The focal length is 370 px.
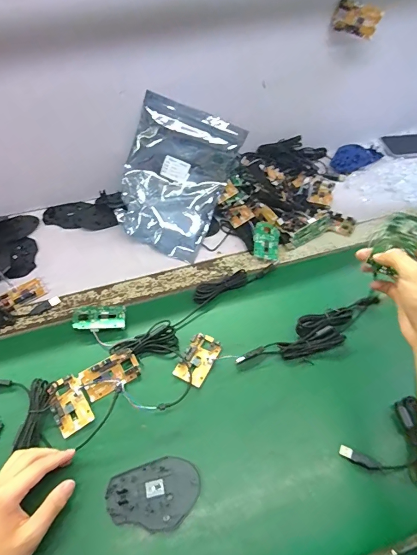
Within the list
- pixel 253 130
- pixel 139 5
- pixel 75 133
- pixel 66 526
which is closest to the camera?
pixel 66 526

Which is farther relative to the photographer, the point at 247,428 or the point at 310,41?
the point at 310,41

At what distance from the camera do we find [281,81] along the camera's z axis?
715 mm

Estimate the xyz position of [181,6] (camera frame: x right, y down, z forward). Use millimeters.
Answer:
(-42, -423, 561)

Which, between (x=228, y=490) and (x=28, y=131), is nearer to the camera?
(x=228, y=490)

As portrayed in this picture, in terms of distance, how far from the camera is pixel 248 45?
641 mm

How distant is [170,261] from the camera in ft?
2.181

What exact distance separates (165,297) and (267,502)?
325 mm

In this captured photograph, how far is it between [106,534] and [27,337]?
0.978 feet

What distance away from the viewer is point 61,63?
59.0 centimetres

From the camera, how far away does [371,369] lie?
0.546 m

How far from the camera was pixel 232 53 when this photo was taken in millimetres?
644

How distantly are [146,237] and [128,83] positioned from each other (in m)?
0.276

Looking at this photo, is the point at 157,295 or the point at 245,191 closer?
the point at 157,295

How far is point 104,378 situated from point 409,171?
790 mm

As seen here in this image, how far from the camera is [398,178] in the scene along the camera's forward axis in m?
0.838

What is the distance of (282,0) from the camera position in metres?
0.595

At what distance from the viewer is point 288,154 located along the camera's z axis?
811mm

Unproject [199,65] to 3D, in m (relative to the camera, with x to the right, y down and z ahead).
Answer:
(-0.016, -0.377, 0.645)

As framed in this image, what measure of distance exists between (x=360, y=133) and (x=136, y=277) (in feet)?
2.100

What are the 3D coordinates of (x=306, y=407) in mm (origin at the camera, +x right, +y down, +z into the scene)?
(135, 179, 519)

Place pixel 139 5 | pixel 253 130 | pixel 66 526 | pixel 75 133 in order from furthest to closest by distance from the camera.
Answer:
pixel 253 130 > pixel 75 133 > pixel 139 5 > pixel 66 526

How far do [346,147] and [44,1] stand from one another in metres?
0.682
